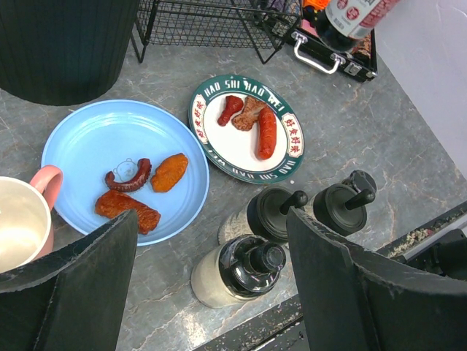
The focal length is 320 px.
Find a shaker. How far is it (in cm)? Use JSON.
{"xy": [236, 273], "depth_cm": 28.9}
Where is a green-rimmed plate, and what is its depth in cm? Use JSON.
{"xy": [228, 142], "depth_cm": 48.5}
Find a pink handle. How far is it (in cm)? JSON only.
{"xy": [47, 180], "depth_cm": 28.3}
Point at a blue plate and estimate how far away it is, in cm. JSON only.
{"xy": [115, 131], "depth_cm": 41.9}
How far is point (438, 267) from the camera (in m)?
0.520
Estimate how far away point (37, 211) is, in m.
0.285
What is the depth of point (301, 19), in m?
0.677
